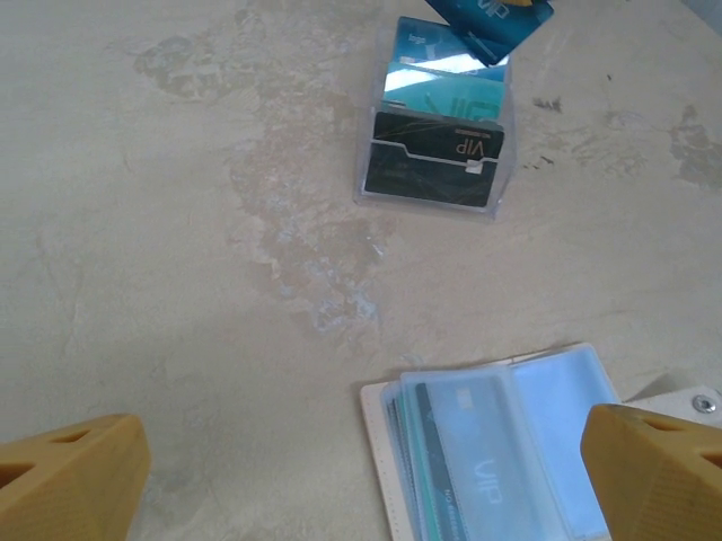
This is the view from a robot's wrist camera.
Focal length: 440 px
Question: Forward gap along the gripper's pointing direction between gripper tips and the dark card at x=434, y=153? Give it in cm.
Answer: 23.6

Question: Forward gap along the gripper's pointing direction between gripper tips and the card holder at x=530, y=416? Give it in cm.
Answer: 12.2

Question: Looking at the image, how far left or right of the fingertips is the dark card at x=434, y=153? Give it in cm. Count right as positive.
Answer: 5.1

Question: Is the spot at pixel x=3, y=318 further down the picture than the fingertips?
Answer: no

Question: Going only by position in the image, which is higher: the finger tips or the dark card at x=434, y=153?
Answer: the dark card at x=434, y=153

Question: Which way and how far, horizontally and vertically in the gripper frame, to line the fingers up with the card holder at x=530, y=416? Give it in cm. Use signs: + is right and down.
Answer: (10.0, 11.7)

